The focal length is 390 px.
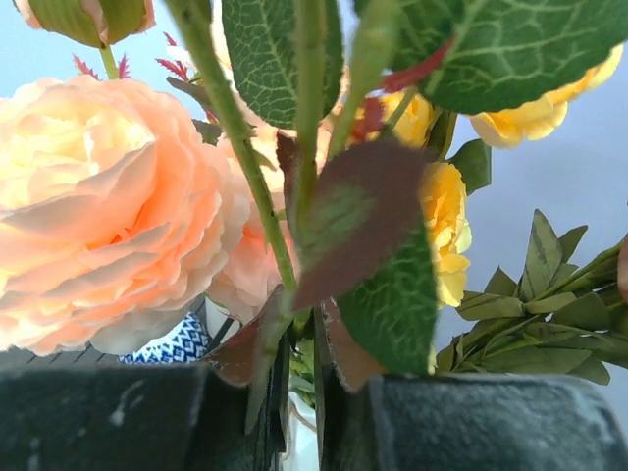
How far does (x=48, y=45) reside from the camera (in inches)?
18.60

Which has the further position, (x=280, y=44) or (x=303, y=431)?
(x=303, y=431)

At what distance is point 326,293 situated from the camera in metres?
0.082

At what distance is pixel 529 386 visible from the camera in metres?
0.033

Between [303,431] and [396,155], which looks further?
[303,431]

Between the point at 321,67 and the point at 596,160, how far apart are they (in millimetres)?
334

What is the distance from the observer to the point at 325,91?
82 millimetres

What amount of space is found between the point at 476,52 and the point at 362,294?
54 mm

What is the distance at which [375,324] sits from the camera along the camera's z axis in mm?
83

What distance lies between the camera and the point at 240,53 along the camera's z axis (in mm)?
91

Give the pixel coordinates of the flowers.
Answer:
(98, 206)

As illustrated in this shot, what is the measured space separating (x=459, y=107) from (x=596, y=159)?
31.4 centimetres

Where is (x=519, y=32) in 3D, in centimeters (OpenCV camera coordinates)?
(3.8, -3.8, 7.1)

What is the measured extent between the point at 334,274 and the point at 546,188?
0.347 meters

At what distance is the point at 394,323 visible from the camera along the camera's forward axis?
80 millimetres

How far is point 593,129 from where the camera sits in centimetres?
31.5

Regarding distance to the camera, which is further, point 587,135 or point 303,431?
point 587,135

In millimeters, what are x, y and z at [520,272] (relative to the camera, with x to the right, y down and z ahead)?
(211, 34, 389)
